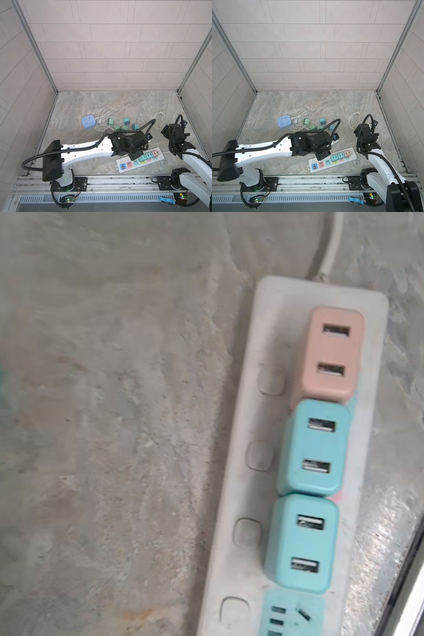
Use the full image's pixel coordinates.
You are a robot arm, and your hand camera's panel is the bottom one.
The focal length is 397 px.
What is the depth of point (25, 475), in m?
0.269
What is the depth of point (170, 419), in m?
0.266
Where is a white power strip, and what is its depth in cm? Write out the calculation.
Position in the image: (280, 297)
Edge pixels: (212, 544), (350, 564)
Span in the image = sqrt((350 - 212)^2 + (564 - 544)^2) = 139 px
Actual span ≈ 7.8 cm
Depth = focal length * actual span / span in the image = 397 * 7.8 / 139 = 22.3 cm
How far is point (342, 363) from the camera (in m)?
0.184
